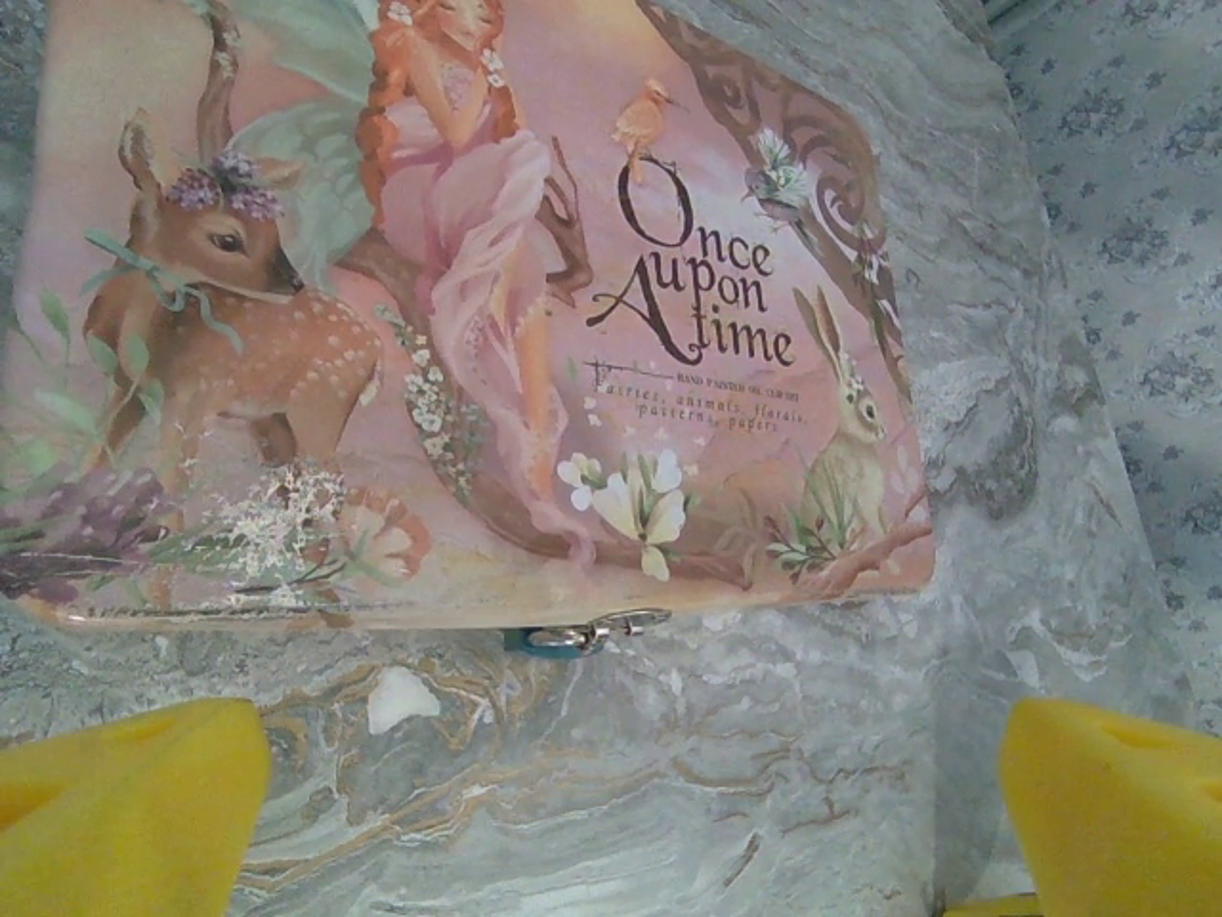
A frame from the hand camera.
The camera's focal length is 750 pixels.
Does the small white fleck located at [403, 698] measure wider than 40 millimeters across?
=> Nope
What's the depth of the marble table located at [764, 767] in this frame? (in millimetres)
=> 295
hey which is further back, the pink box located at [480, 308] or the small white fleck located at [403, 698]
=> small white fleck
